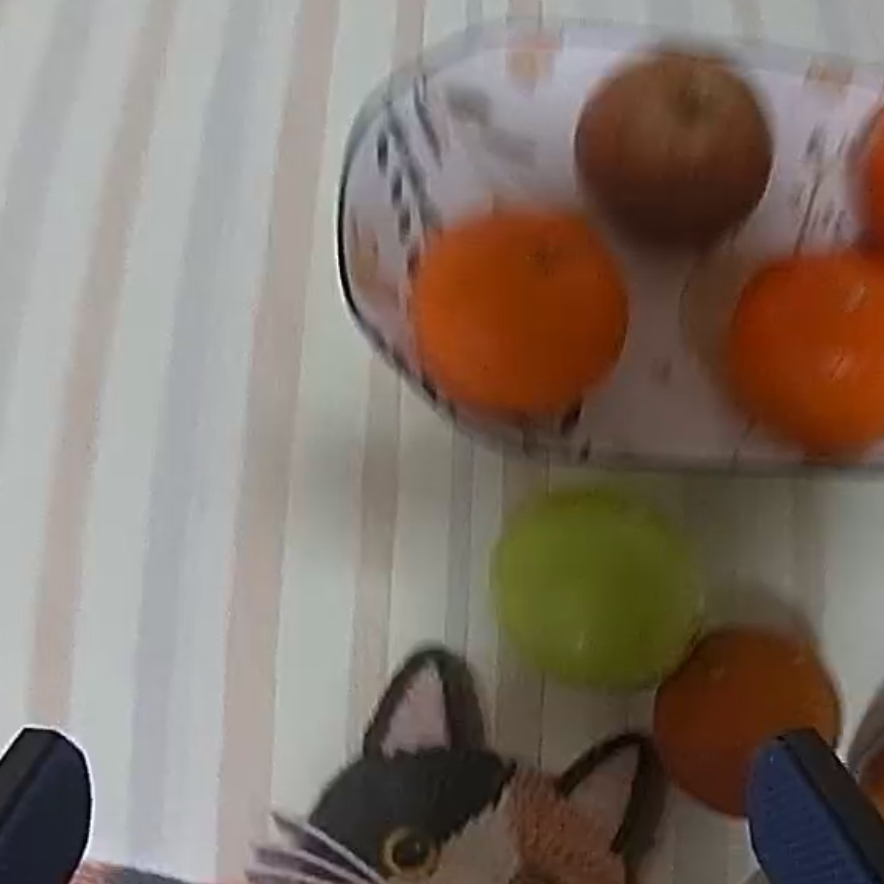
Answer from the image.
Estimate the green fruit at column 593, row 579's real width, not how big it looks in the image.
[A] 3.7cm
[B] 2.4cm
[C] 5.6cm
[C]
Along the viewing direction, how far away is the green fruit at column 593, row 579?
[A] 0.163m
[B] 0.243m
[B]
